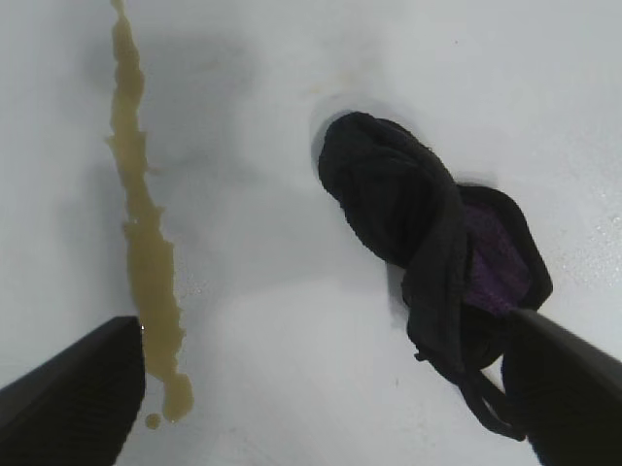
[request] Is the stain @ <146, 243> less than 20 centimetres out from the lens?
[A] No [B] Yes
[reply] [A]
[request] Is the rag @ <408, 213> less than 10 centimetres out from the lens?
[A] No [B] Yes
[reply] [A]
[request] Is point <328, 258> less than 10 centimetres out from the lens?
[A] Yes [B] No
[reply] [B]
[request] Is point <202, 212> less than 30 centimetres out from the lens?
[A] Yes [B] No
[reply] [A]
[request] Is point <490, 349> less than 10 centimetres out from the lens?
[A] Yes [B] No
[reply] [B]
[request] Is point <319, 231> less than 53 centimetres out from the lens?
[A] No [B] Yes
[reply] [B]
